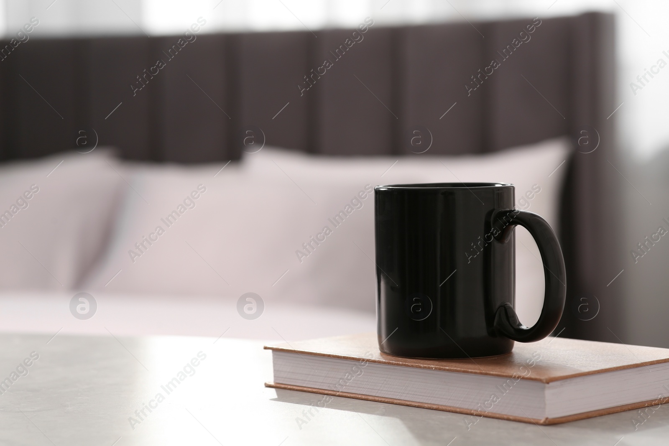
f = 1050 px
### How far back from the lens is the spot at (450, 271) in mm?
about 592 millimetres

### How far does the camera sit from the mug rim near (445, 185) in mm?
about 632 millimetres

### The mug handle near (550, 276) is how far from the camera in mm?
about 577 millimetres

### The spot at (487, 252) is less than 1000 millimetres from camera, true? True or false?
true

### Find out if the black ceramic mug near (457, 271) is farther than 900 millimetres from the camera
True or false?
false

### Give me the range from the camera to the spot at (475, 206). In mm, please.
about 594 millimetres

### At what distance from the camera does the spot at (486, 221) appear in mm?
about 596 millimetres

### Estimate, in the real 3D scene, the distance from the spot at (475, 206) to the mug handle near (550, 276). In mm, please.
about 58 millimetres

